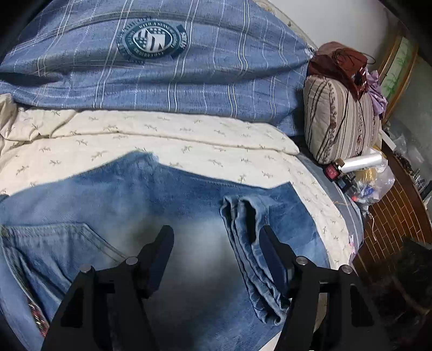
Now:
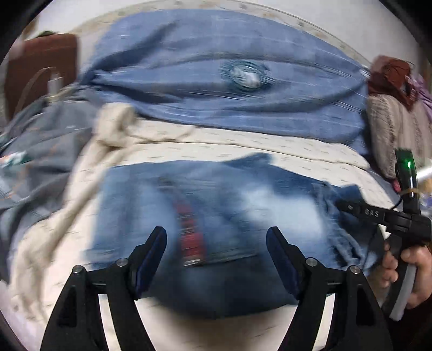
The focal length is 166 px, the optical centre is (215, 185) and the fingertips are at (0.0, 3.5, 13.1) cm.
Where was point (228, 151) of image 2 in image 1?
[105, 146]
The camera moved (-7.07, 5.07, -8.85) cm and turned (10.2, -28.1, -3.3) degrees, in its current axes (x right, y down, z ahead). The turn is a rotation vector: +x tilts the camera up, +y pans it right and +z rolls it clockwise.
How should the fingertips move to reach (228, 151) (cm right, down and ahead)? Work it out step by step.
Match in image 1: (105, 146)
Lens distortion: too large to triangulate
Depth by eye ~ 35.5 cm
Right of the camera = (x - centre x) * depth / focal length = (228 - 215) * 35.5 / 166 = 2.8 cm
Down from the camera = (y - centre y) * depth / focal length = (151 - 185) * 35.5 / 166 = -7.3 cm
Offset = (right, down, depth) - fingertips = (2.8, -7.3, 35.5) - (0.0, 3.5, 13.1) = (2.8, -10.8, 22.4) cm
If I closed now, would that point be between the fingertips? no
